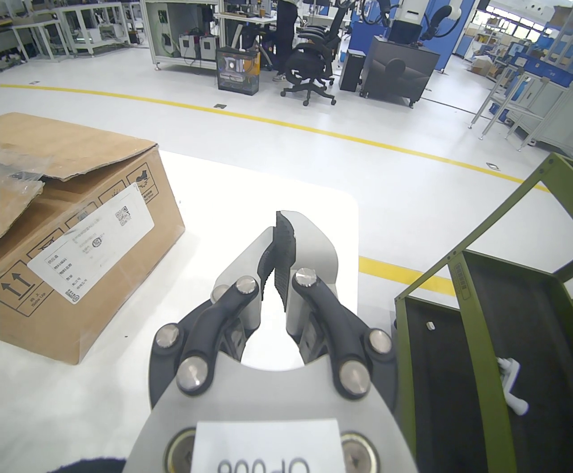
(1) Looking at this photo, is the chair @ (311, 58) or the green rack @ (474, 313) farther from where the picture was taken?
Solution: The chair.
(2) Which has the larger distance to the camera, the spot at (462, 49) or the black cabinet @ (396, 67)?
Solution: The spot at (462, 49).
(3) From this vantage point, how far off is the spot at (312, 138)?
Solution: 6.4 feet.
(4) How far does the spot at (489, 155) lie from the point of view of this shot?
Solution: 7.0 feet.
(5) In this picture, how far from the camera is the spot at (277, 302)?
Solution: 1.0 feet.
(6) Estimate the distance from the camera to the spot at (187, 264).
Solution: 1.1 feet.
